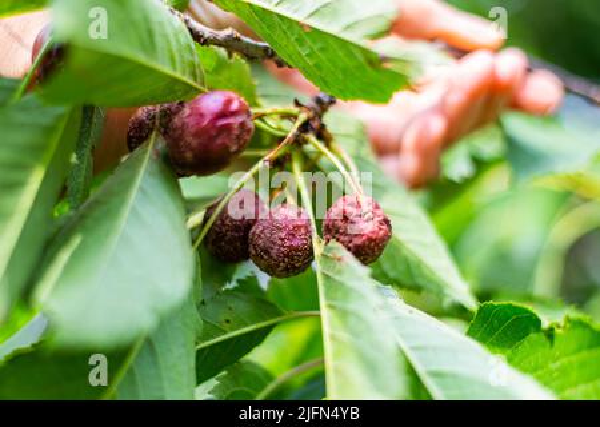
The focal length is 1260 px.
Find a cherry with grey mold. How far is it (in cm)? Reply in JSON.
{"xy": [210, 134], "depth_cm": 24.5}
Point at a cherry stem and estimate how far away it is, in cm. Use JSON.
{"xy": [248, 178], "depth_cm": 26.6}
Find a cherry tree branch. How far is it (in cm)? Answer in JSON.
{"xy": [228, 40], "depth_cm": 28.0}
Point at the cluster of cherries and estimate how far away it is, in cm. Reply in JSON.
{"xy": [252, 218], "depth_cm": 27.8}
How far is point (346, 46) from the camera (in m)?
0.27
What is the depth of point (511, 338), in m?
0.27
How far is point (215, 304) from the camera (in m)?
0.28
